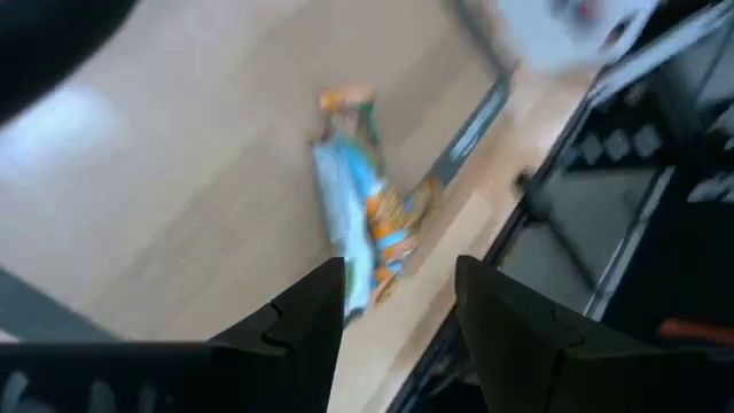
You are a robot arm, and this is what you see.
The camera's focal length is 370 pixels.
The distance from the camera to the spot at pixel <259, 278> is 26.8 centimeters.
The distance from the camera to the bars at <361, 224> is 26.8 centimeters.
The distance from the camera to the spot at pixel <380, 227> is 27.1 centimeters.
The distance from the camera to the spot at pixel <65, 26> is 21.3 centimeters.
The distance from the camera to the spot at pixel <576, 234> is 190.3 centimeters.
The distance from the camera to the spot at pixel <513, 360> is 7.2 centimeters.
